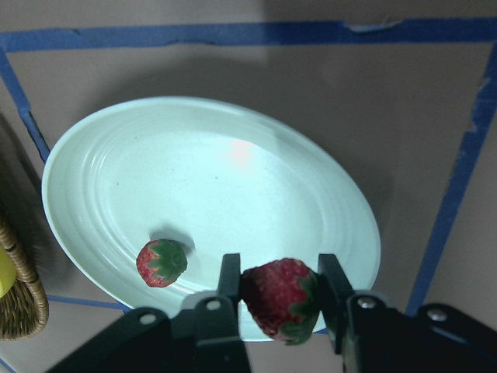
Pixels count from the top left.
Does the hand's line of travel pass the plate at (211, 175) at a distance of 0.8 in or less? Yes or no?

No.

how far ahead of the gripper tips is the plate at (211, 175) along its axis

~0.052 m.

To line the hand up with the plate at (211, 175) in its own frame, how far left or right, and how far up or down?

Left by 0.037 m, up by 0.034 m.

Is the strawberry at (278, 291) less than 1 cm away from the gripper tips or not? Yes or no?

No.

